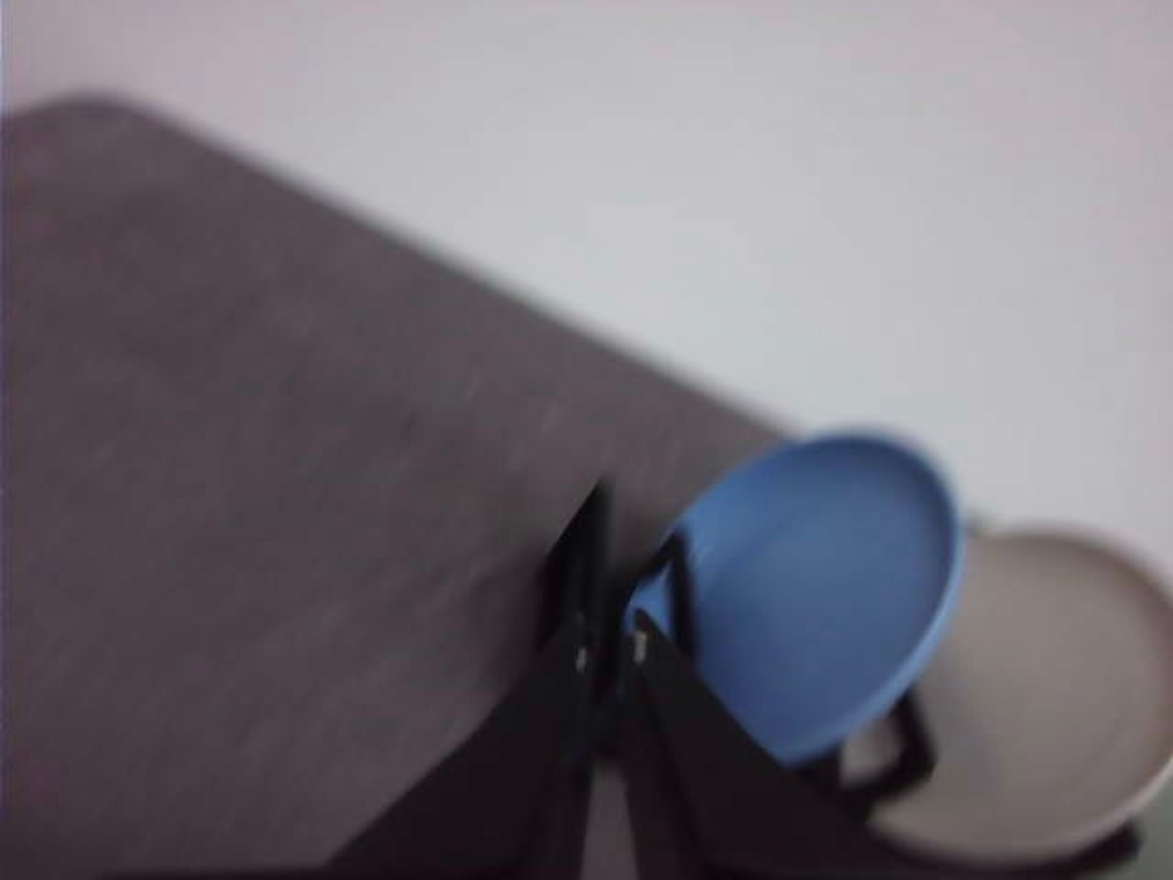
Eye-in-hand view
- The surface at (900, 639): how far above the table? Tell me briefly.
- The surface at (900, 639) is 0.174 m above the table.
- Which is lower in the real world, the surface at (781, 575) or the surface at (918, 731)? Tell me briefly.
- Of the surface at (781, 575) and the surface at (918, 731), the surface at (918, 731) is lower.
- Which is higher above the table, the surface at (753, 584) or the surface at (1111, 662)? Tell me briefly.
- The one that's higher is the surface at (1111, 662).
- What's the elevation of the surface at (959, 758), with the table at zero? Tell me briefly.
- Measured up from the table, the surface at (959, 758) is at 0.105 m.
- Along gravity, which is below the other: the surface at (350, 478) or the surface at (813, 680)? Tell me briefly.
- The one that's lower is the surface at (350, 478).
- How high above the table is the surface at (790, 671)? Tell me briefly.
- Measured up from the table, the surface at (790, 671) is at 0.119 m.
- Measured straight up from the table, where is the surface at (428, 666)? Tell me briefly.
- Measured up from the table, the surface at (428, 666) is at 0.000 m.
